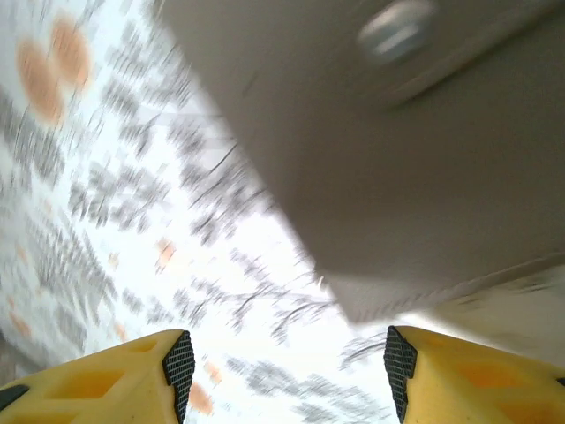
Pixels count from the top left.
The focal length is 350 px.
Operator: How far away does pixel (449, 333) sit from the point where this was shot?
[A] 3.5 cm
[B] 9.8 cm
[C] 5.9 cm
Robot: B
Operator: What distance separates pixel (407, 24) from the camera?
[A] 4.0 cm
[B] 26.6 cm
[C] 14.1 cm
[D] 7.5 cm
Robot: D
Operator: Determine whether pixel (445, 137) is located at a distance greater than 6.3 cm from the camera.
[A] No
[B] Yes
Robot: B
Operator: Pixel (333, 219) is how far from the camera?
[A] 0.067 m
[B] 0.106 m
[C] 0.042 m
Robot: B
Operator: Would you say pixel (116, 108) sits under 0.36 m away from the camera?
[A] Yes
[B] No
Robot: A
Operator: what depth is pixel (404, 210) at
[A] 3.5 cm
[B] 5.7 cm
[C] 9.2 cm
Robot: C
